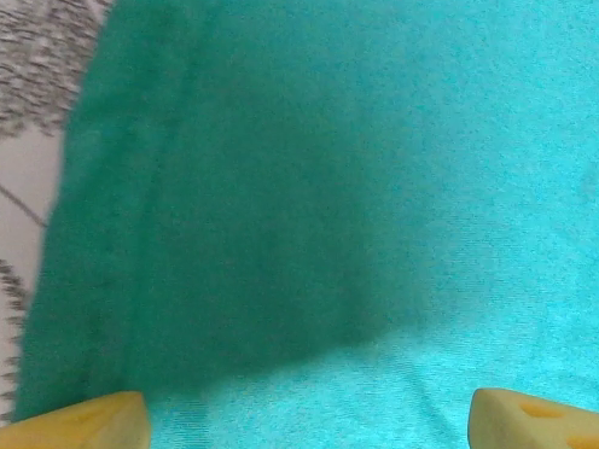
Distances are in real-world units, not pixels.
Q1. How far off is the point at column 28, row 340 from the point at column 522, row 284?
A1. 11.7 cm

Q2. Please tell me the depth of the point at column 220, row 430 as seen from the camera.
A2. 10.3 cm

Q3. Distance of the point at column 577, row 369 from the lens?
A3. 12.9 cm

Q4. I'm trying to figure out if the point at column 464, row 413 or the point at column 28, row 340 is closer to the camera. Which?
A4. the point at column 28, row 340

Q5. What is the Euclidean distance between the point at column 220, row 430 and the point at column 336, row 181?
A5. 6.1 cm

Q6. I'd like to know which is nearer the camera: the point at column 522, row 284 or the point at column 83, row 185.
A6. the point at column 83, row 185

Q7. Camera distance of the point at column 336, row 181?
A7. 10.7 cm

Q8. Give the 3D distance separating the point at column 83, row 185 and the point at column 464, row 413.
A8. 10.7 cm

